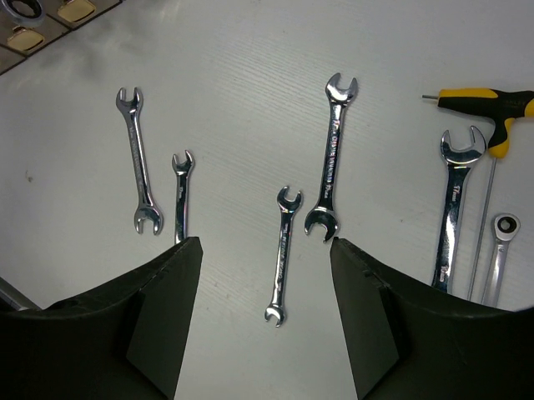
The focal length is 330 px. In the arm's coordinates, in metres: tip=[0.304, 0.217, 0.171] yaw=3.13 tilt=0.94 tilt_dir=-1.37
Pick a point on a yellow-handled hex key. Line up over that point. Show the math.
Yellow-handled hex key: pixel (492, 109)
Spot straight below the gripper: (317, 230)
Offset right in the picture: about 0.143 m
Offset up in the picture: about 0.097 m
Picture right, in the arm's axes = (cos(yaw), sin(yaw)) = (cos(3.13), sin(3.13)) = (-1.000, 0.012)
Picture up, in the arm's axes = (-sin(yaw), cos(yaw)) = (-0.012, -1.000)
Move = offset right * picture right + offset up * picture up = 0.143 * (-1.000, 0.012) + 0.097 * (-0.012, -1.000) = (-0.144, -0.095) m
Target = tip + move = (0.304, 0.217) + (-0.144, -0.095) = (0.160, 0.122) m
Length of the move = sqrt((-0.144)^2 + (-0.095)^2) = 0.173 m
Lined up already (within 0.02 m)? 0.173 >= 0.02, so no
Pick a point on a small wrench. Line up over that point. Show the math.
Small wrench: pixel (283, 254)
Spot straight below the gripper: (317, 230)
Offset right in the picture: about -0.034 m
Offset up in the picture: about -0.023 m
Picture right, in the arm's axes = (cos(yaw), sin(yaw)) = (cos(3.13), sin(3.13)) = (-1.000, 0.012)
Picture up, in the arm's axes = (-sin(yaw), cos(yaw)) = (-0.012, -1.000)
Move = offset right * picture right + offset up * picture up = -0.034 * (-1.000, 0.012) + (-0.023) * (-0.012, -1.000) = (0.034, 0.023) m
Target = tip + move = (0.304, 0.217) + (0.034, 0.023) = (0.338, 0.240) m
Length of the move = sqrt(0.034^2 + 0.023^2) = 0.041 m
Lined up already (within 0.02 m)? 0.041 >= 0.02, so no
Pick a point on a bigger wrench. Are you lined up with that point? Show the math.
Bigger wrench: pixel (327, 159)
Spot straight below the gripper: (317, 230)
Offset right in the picture: about 0.010 m
Offset up in the picture: about 0.065 m
Picture right, in the arm's axes = (cos(yaw), sin(yaw)) = (cos(3.13), sin(3.13)) = (-1.000, 0.012)
Picture up, in the arm's axes = (-sin(yaw), cos(yaw)) = (-0.012, -1.000)
Move = offset right * picture right + offset up * picture up = 0.010 * (-1.000, 0.012) + 0.065 * (-0.012, -1.000) = (-0.011, -0.065) m
Target = tip + move = (0.304, 0.217) + (-0.011, -0.065) = (0.293, 0.152) m
Length of the move = sqrt((-0.011)^2 + (-0.065)^2) = 0.066 m
Lined up (within 0.02 m)? 0.066 >= 0.02, so no
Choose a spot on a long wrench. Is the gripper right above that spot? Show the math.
Long wrench: pixel (455, 209)
Spot straight below the gripper: (317, 230)
Offset right in the picture: about 0.116 m
Offset up in the picture: about 0.018 m
Picture right, in the arm's axes = (cos(yaw), sin(yaw)) = (cos(3.13), sin(3.13)) = (-1.000, 0.012)
Picture up, in the arm's axes = (-sin(yaw), cos(yaw)) = (-0.012, -1.000)
Move = offset right * picture right + offset up * picture up = 0.116 * (-1.000, 0.012) + 0.018 * (-0.012, -1.000) = (-0.116, -0.017) m
Target = tip + move = (0.304, 0.217) + (-0.116, -0.017) = (0.188, 0.200) m
Length of the move = sqrt((-0.116)^2 + (-0.017)^2) = 0.117 m
Lined up (within 0.02 m)? 0.117 >= 0.02, so no
